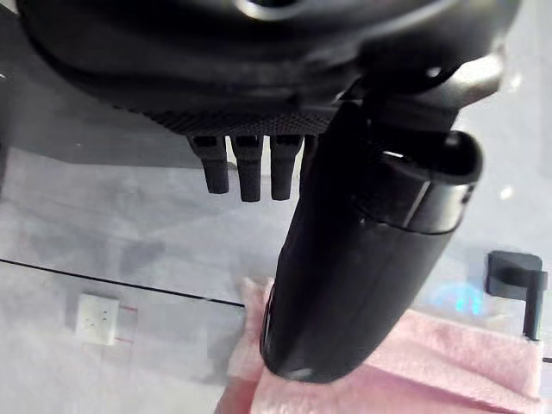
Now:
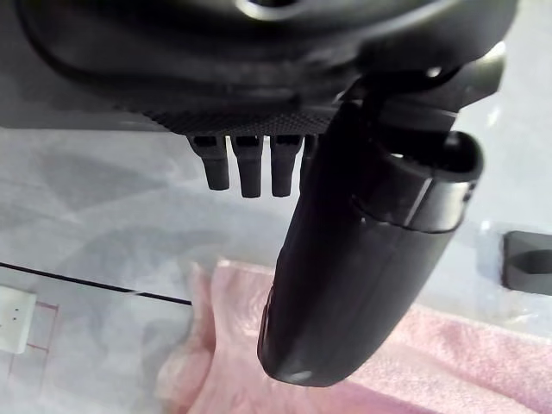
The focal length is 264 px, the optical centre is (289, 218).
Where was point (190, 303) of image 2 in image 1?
[243, 305]
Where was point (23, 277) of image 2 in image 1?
[106, 286]
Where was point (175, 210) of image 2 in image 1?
[225, 232]
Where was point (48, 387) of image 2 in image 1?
[135, 371]
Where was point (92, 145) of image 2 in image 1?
[152, 178]
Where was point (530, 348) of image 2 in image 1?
[499, 342]
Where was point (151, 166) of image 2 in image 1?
[202, 196]
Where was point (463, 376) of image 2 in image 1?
[450, 361]
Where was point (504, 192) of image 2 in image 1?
[490, 218]
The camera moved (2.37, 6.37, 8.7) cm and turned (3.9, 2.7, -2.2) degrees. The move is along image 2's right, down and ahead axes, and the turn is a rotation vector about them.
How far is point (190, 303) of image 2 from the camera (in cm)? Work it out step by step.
In image 1: (243, 305)
Lens distortion: small
With the camera's turn undone = (243, 305) rotated by (-3.9, -2.7, 2.2) degrees = (225, 324)
Parallax in x = 225 - 190 = 35 px
Pixels from centre = 225 - 289 = -64 px
Depth = (focal length * move right - pixels from centre * move ahead) / parallax = (264 * 2.37 - (-64) * 8.7) / 35 = (625.68 - (-556.8)) / 35 = 1182.48 / 35 = 33.8 cm
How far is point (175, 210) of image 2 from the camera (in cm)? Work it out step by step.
In image 1: (225, 232)
Lens distortion: small
With the camera's turn undone = (225, 232) rotated by (-3.9, -2.7, 2.2) degrees = (210, 248)
Parallax in y = 248 - 210 = 38 px
Pixels from centre = 248 - 218 = 30 px
Depth = (focal length * move down - pixels from centre * move ahead) / parallax = (264 * 6.37 - 30 * 8.7) / 38 = (1681.68 - 261) / 38 = 1420.68 / 38 = 37.4 cm
